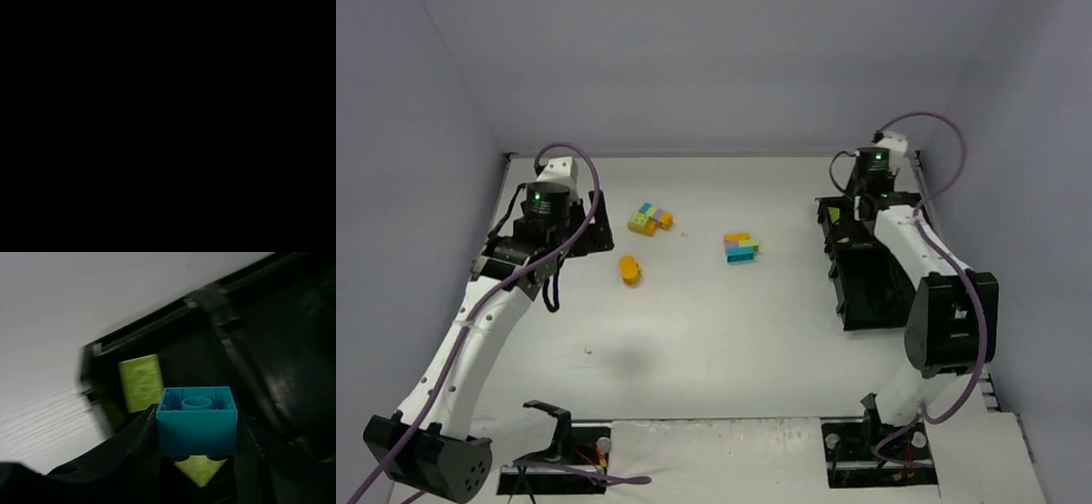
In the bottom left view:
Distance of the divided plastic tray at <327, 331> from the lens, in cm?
29.1 cm

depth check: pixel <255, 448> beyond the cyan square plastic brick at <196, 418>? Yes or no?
no

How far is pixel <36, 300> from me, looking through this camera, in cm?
33.4 cm

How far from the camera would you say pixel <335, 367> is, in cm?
28.6 cm

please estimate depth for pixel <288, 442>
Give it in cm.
21.2 cm

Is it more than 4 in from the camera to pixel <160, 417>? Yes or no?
yes

